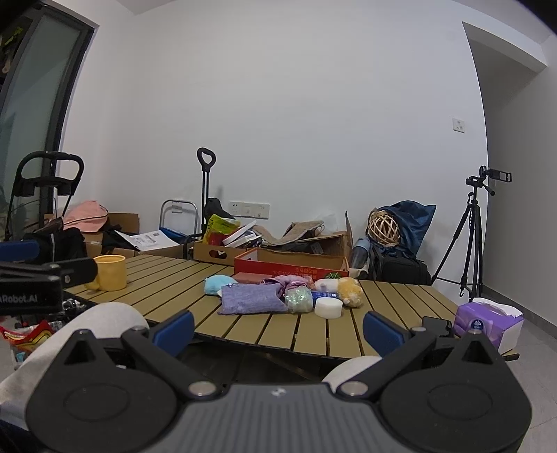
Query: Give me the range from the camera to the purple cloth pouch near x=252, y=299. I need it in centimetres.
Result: 54.5 cm
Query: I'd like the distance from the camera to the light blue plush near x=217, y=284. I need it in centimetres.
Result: 62.7 cm
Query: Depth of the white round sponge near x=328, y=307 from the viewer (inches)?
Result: 21.1 in
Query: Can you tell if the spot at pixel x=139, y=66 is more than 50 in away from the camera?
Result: yes
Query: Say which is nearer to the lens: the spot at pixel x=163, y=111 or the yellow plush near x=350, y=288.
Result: the yellow plush near x=350, y=288
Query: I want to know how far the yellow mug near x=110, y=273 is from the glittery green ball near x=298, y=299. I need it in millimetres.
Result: 472 mm
